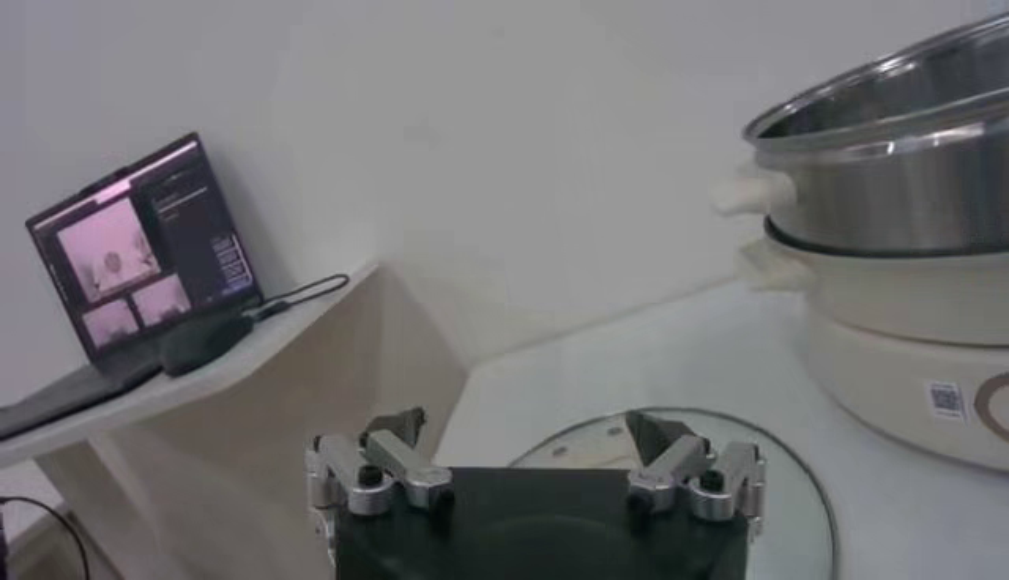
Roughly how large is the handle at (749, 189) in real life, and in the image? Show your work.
True span ~ 5.2 cm
Edges: (712, 191), (794, 187)
Apparent span = sqrt((794 - 712)**2 + (191 - 187)**2) = 82 px
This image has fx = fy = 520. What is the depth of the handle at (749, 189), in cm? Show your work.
Distance from the camera = focal length * true span / apparent span = 520 * 5.2 / 82 = 33.0 cm
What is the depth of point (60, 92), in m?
0.72
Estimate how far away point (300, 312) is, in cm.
57.2
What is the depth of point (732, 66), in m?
0.60
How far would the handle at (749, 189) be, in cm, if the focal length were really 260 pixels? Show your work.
Distance from the camera = focal length * true span / apparent span = 260 * 5.2 / 82 = 16.5 cm
